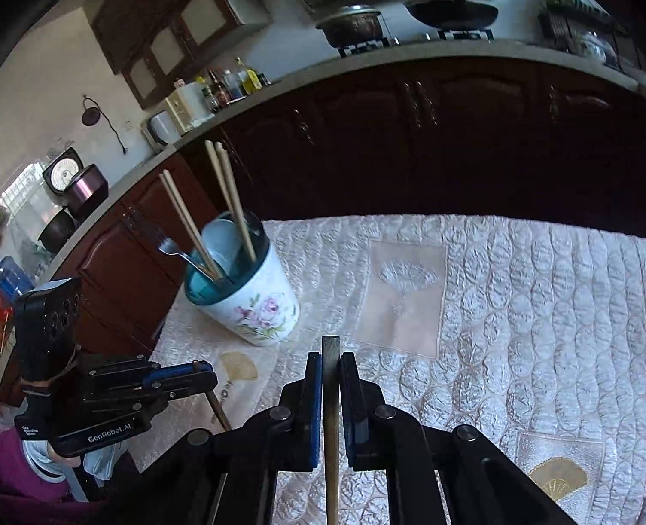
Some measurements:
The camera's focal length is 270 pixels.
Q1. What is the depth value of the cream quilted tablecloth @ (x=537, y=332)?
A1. 20.2 centimeters.

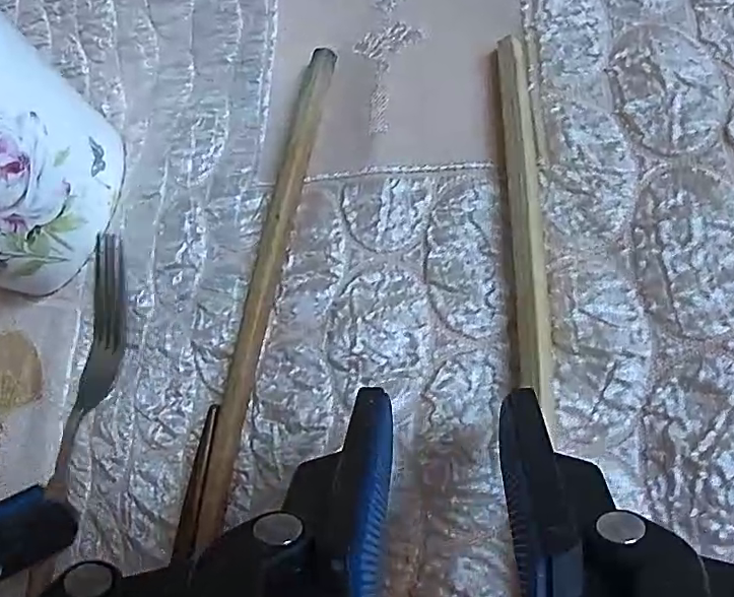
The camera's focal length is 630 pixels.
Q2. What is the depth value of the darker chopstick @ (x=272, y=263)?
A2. 19.2 centimeters.

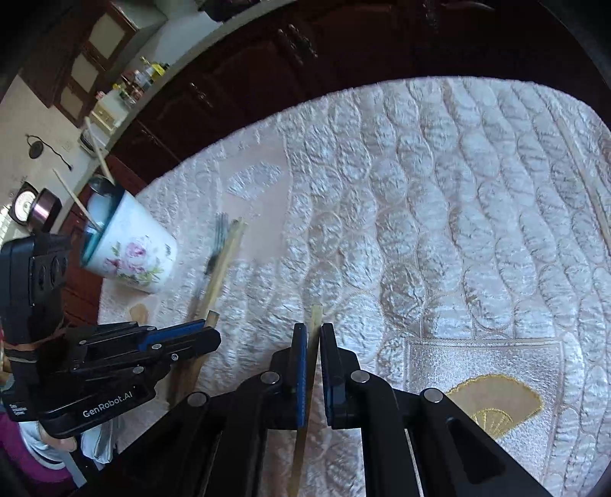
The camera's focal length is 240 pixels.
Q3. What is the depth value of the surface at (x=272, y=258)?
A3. 19.9 centimeters.

